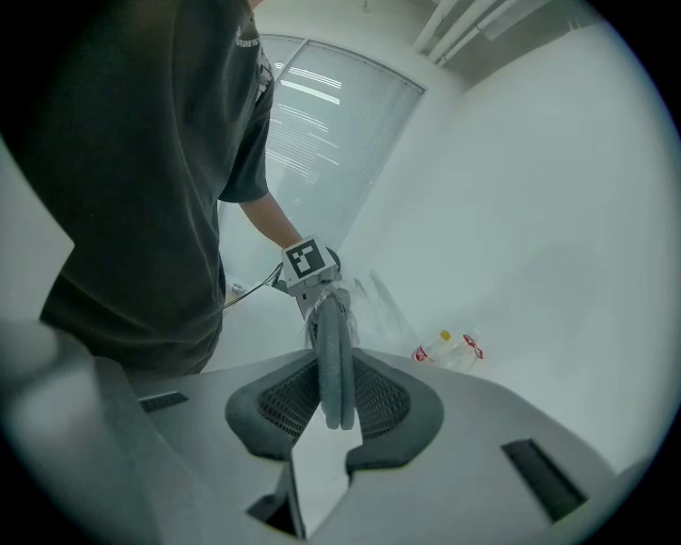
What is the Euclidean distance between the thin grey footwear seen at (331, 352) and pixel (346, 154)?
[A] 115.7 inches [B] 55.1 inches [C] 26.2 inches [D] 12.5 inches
[B]
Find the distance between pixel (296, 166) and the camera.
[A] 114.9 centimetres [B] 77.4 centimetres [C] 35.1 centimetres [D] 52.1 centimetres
[A]
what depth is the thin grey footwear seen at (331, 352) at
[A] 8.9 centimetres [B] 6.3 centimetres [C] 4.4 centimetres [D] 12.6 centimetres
[A]
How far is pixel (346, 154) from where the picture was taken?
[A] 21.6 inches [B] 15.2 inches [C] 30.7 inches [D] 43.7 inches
[D]
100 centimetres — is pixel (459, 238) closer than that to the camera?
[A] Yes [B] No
[A]
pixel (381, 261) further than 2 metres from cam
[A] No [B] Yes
[A]
